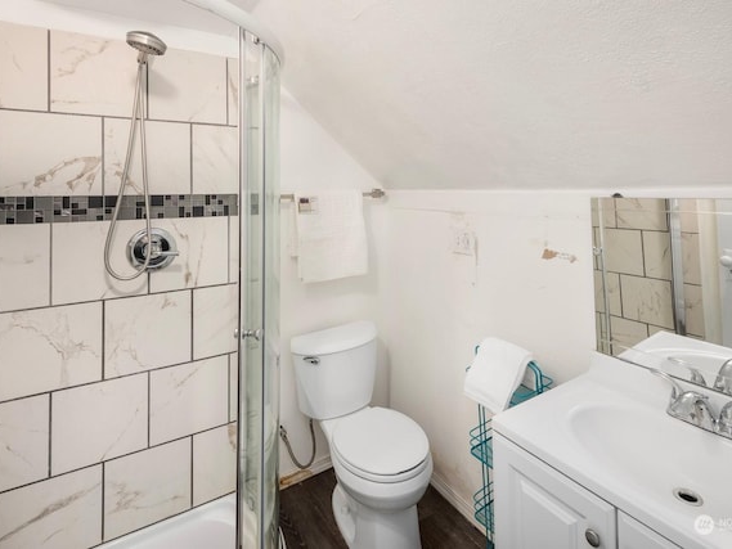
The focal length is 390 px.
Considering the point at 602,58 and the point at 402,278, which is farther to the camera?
the point at 402,278

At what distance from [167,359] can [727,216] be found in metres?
1.84

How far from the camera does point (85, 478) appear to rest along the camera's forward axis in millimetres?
1449

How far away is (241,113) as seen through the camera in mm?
1162

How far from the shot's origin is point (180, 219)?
153 cm

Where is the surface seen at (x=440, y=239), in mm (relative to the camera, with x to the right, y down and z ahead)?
(354, -164, 1838)

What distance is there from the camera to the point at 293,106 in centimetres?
185

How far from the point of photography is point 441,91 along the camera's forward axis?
4.15ft

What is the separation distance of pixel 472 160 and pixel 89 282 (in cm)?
143

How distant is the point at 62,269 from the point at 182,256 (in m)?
0.36

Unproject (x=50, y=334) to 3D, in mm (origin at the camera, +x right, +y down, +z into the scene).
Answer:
(-1047, 201, 1367)

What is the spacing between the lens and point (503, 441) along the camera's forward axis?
1033 millimetres

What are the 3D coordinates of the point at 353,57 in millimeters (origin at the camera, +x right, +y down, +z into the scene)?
(-41, -755, 1374)

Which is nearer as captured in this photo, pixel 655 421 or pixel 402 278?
pixel 655 421

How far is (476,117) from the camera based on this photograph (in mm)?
1269

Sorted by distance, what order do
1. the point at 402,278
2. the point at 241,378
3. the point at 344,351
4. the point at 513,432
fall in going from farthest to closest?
the point at 402,278 > the point at 344,351 > the point at 241,378 > the point at 513,432

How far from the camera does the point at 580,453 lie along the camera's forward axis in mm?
911

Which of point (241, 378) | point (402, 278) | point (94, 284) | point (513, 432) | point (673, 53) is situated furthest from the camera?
point (402, 278)

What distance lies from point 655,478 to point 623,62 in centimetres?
100

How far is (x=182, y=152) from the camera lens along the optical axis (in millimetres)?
1511

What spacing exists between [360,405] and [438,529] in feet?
2.02

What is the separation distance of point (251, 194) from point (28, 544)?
1415 mm

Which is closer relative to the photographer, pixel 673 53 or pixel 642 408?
pixel 673 53
